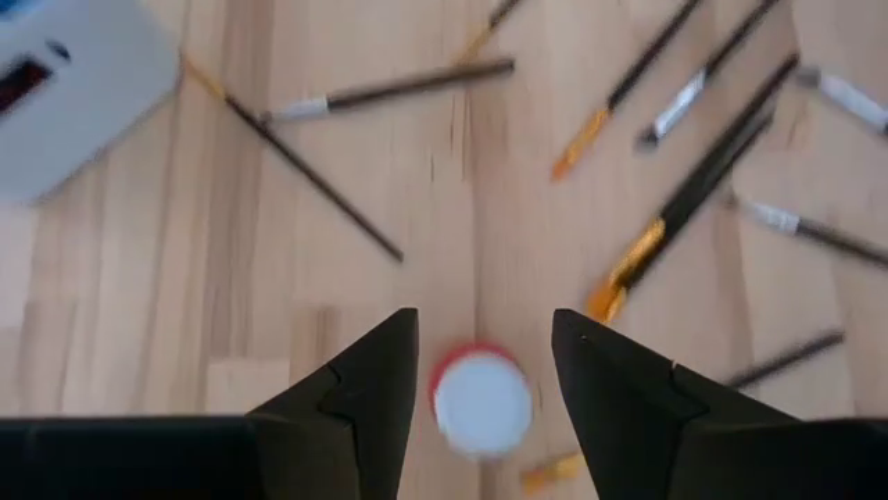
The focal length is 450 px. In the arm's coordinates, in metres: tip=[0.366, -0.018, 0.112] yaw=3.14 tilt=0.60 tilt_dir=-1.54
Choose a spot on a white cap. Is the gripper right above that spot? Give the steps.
White cap: pixel (483, 402)
Where the gripper would land: (474, 350)
Offset right in the image ≈ -0.001 m
Offset up in the image ≈ -0.017 m
Image right, in the arm's axes = (cos(yaw), sin(yaw)) = (cos(3.14), sin(3.14)) = (-1.000, 0.002)
Image up, in the arm's axes = (-sin(yaw), cos(yaw)) = (-0.002, -1.000)
Move = offset right * image right + offset up * image up = -0.001 * (-1.000, 0.002) + (-0.017) * (-0.002, -1.000) = (0.001, 0.017) m
Target = tip + move = (0.366, -0.018) + (0.001, 0.017) = (0.367, -0.001) m
Distance to move = sqrt(0.001^2 + 0.017^2) = 0.017 m
Lined up (within 0.02 m)? 0.017 < 0.02, so yes
